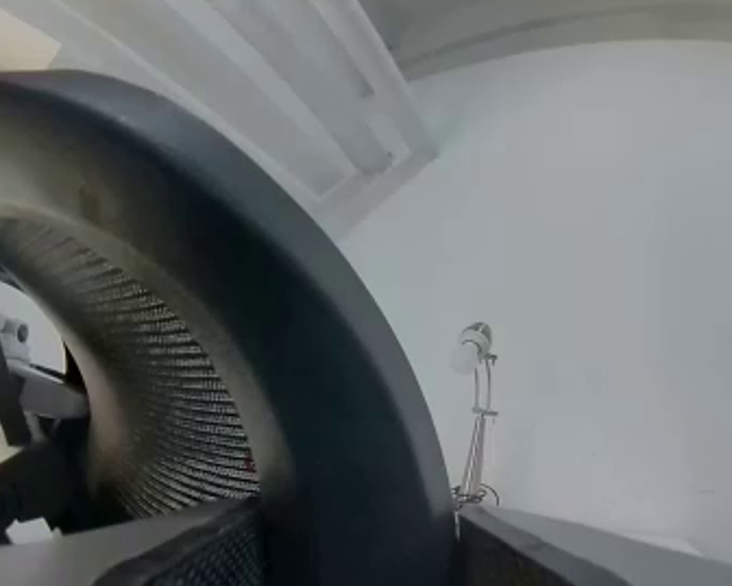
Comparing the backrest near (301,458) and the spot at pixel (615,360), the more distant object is the spot at pixel (615,360).
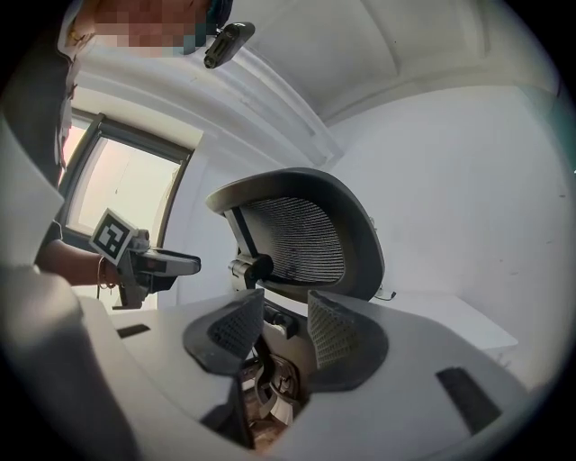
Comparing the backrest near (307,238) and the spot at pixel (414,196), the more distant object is the spot at pixel (414,196).
